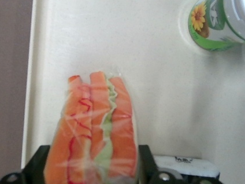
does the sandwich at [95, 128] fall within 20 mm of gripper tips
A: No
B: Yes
A
